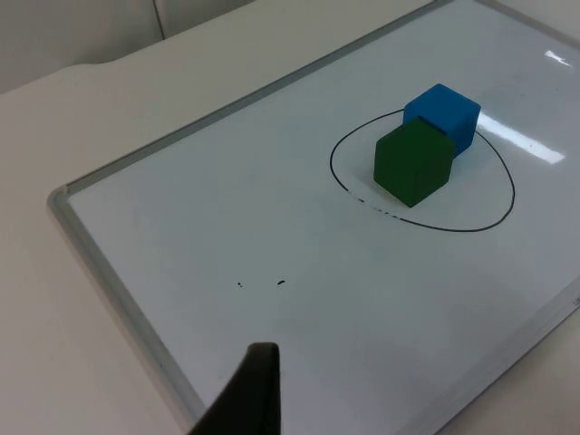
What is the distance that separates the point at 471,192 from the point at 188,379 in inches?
11.70

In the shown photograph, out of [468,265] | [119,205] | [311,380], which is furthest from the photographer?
[119,205]

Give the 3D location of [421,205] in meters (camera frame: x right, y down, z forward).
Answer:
(0.116, -0.020, 0.505)

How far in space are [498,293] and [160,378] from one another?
0.882 feet

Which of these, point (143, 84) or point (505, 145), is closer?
point (505, 145)

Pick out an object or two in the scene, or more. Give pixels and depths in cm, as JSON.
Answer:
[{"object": "green cube", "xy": [412, 160], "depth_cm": 47.0}]

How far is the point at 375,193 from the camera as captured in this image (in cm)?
51.9

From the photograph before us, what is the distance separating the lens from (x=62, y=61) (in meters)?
0.698

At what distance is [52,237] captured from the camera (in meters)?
0.512

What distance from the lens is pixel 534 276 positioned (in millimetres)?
450

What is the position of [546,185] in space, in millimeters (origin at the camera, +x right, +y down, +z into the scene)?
(231, -38, 512)

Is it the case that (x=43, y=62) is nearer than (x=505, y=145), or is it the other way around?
(x=505, y=145)

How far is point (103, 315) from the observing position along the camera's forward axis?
1.490 feet

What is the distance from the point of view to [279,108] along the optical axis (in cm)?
61.2

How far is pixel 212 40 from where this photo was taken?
2.354 feet

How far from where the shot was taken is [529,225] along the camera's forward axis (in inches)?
19.02

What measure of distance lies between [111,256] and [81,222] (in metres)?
0.056

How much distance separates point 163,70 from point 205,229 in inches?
10.70
